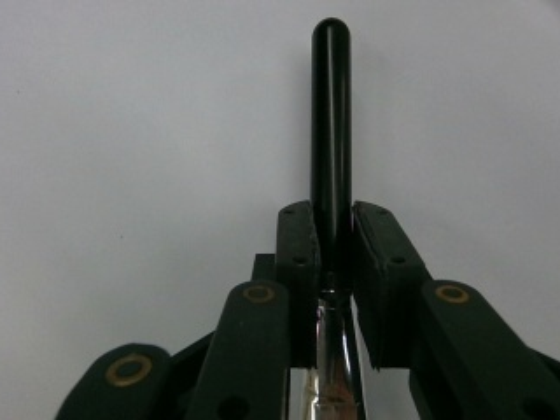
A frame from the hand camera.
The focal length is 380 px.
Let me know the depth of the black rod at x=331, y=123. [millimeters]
89
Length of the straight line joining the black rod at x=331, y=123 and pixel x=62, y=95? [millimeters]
96
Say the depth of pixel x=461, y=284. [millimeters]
70
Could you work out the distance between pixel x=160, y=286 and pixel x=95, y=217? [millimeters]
31
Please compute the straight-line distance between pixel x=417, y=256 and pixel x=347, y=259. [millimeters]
20
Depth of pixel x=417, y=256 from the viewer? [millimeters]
73
